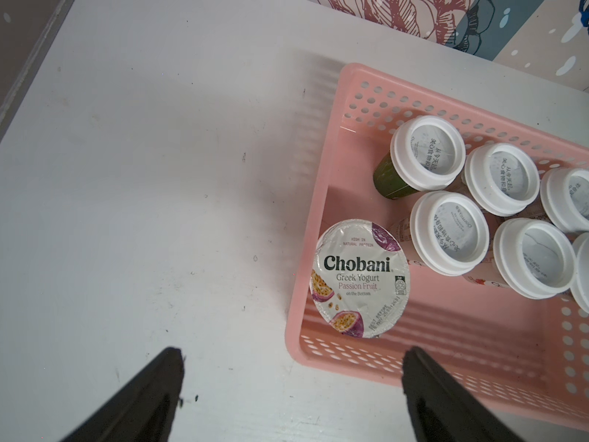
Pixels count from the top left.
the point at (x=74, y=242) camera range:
24 cm
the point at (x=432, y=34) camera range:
38 cm
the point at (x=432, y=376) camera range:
8 cm
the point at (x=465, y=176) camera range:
25 cm
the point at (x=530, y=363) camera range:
29 cm
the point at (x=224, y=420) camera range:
23 cm
